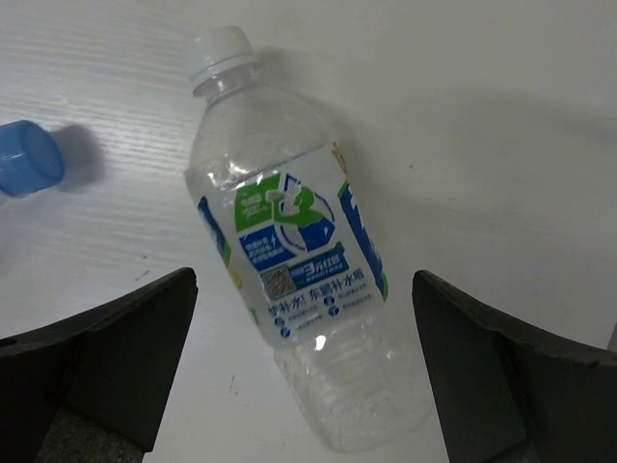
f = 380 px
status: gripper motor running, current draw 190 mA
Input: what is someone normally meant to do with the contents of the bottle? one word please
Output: drink
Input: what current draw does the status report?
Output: 190 mA
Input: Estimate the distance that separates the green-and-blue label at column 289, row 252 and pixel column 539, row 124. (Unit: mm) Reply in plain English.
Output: Going straight from the green-and-blue label at column 289, row 252 to pixel column 539, row 124 covers 161 mm.
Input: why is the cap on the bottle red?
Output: it isn't red, the cap on the bottle is white.
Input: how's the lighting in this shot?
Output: it's fairly dim and greyish, with a few bright reflections on the bottle.
